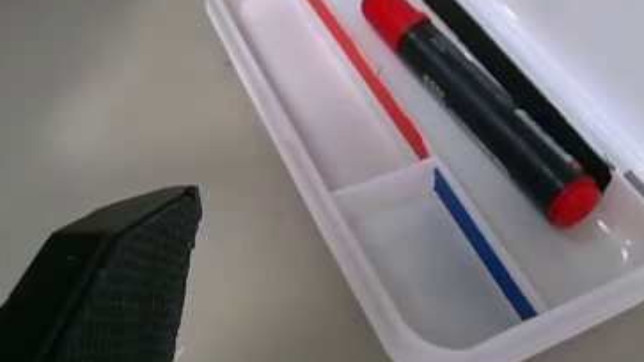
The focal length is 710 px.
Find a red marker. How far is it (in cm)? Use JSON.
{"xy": [549, 176], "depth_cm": 23.7}
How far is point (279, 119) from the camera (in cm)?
25.1
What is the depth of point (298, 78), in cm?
28.7
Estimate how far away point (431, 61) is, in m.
0.273
